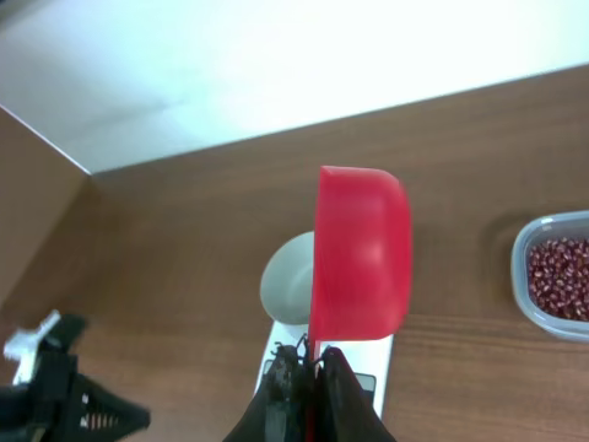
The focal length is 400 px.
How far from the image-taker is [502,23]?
1.743 feet

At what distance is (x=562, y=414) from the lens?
0.334 meters

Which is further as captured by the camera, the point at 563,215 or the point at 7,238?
the point at 7,238

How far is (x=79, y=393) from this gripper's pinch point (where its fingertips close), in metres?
0.318

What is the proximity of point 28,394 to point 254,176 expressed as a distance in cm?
50.5

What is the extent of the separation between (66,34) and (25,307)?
1.807ft

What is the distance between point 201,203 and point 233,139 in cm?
16.8

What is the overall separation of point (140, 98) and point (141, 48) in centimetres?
12.8

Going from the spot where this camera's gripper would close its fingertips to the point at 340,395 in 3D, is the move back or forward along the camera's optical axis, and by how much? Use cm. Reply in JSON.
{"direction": "back", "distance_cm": 2.6}

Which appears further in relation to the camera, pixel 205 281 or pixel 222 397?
pixel 205 281

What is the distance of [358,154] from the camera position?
65.5cm

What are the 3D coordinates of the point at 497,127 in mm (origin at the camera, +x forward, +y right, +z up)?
(553, 291, 135)

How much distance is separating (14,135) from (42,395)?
2.884 feet

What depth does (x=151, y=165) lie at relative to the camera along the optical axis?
38.16 inches

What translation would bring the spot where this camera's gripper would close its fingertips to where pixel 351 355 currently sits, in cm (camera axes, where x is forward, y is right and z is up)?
(33.9, 5.8, -11.3)

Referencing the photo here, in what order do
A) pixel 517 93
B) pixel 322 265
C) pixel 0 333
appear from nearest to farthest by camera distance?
pixel 322 265 < pixel 517 93 < pixel 0 333

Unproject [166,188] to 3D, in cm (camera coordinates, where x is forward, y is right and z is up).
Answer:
(87.4, -27.5, 7.0)

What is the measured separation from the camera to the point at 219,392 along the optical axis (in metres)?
0.513

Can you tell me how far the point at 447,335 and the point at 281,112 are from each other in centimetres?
51.4

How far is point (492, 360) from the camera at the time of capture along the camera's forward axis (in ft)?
1.263

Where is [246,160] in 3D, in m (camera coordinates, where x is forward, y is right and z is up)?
(0.798, -0.095, 0.120)

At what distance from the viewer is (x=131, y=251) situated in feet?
2.610

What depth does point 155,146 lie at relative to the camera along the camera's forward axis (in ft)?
3.107

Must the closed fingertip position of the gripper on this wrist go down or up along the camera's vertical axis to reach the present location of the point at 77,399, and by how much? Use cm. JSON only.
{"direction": "down", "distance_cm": 11.0}

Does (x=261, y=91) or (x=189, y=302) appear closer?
(x=189, y=302)

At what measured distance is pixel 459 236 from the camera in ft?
1.579

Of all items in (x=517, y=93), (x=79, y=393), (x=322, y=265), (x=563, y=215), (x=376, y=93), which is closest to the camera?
(x=322, y=265)
